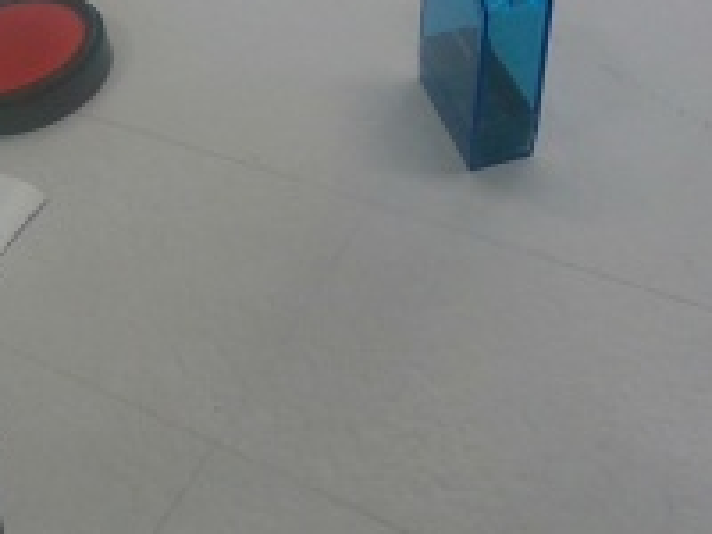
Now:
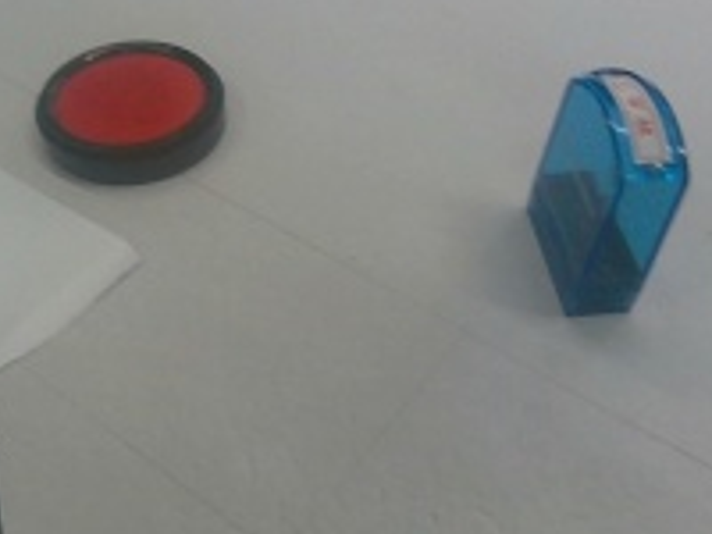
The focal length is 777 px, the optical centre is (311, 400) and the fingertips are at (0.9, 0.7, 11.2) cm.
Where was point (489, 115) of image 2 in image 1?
out of view
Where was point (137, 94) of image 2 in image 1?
[17, 42]
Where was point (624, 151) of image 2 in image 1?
out of view
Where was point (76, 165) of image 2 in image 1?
out of view
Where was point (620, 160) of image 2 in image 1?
out of view
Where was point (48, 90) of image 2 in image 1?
out of view
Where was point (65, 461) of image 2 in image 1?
out of view
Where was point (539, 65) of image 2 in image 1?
out of view
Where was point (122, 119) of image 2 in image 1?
[7, 68]
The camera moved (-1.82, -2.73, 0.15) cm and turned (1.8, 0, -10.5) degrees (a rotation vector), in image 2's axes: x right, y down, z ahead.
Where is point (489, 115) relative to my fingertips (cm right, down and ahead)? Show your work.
Match in image 1: out of view, so can't triangulate
Depth: about 29.4 cm
Right of the camera = (x - centre x) * depth / focal length = (489 - 311) * 29.4 / 777 = 6.7 cm
Down from the camera = (y - centre y) * depth / focal length = (115 - 400) * 29.4 / 777 = -10.8 cm
Offset = (right, down, depth) - fingertips = (6.7, -10.8, 29.4) - (0.9, 0.7, 11.2) = (5.8, -11.5, 18.2) cm
Would closing now pinch that exact spot? no
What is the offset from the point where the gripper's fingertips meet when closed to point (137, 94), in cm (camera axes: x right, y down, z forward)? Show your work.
Match in image 1: (17, 42)
Lens distortion: small
With the camera's turn undone = (17, 42) rotated by (-1.8, 0, 10.5) degrees = (88, 24)
Shift in y = 24 - 94 = -70 px
Pixels from centre = 24 - 400 = -376 px
Depth = (focal length * move down - pixels from centre * move ahead) / shift = (777 * (-2.73) - (-376) * 0.15) / (-70) = (-2121.21 - (-56.4)) / (-70) = -2064.81 / (-70) = 29.5 cm
Right of the camera: about -6.7 cm
Down from the camera: about -11.7 cm
Offset = (right, down, depth) - fingertips = (-6.7, -11.7, 29.5) - (0.9, 0.7, 11.2) = (-7.6, -12.4, 18.3) cm
Would closing now pinch that exact spot? no
